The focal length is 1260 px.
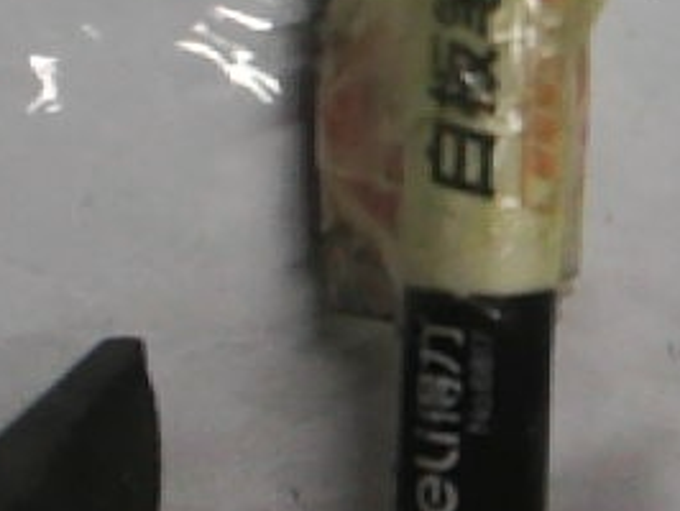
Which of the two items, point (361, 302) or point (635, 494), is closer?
point (361, 302)

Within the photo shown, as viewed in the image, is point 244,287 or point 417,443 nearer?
point 417,443

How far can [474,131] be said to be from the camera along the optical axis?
0.110 meters

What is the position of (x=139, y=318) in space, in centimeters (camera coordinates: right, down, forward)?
(-2.1, 0.6, 14.0)

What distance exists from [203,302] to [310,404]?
0.017 meters

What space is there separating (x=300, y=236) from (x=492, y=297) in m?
0.034

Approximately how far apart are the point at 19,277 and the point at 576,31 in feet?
0.205

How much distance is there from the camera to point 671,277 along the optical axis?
0.521 ft

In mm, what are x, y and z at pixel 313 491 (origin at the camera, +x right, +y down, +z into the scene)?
(-3, 26, 149)

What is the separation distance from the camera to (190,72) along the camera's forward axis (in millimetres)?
134

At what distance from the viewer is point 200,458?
14.5 cm

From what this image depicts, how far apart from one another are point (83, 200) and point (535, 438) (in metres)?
0.053

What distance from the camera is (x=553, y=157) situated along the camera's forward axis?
112mm

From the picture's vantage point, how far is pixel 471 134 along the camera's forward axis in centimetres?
11.0

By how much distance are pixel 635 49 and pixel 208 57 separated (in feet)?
0.173

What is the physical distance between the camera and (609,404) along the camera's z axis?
160 mm

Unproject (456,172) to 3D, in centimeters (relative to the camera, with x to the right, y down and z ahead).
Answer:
(1.0, -0.7, 11.1)

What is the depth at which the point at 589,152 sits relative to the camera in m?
0.152

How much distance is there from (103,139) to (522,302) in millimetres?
48

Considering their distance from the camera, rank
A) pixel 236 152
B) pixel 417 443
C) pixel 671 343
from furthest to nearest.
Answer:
pixel 671 343
pixel 236 152
pixel 417 443

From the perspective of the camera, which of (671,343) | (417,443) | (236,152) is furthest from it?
(671,343)

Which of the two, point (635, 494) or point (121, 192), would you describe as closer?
point (121, 192)

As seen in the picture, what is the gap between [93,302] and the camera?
138 mm
